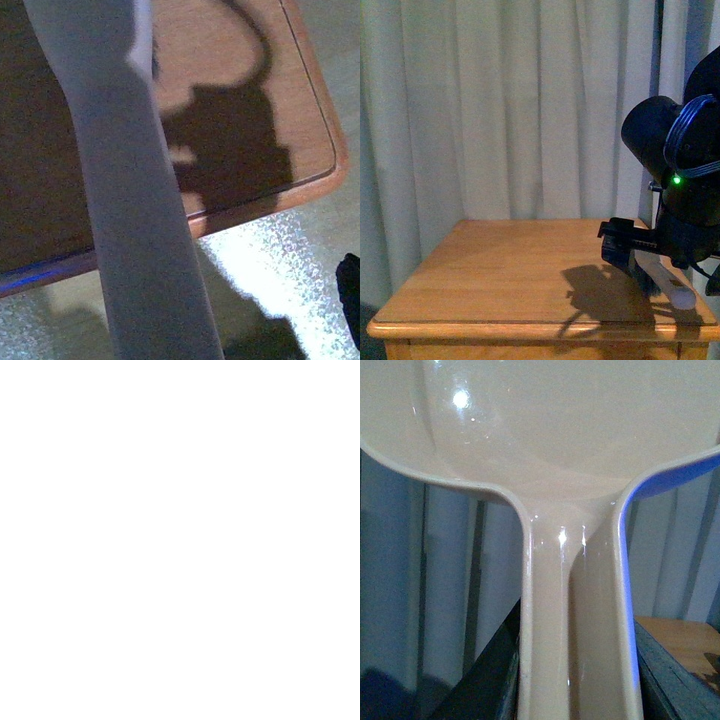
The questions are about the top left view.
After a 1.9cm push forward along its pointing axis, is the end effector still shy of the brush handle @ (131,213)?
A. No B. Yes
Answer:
A. No
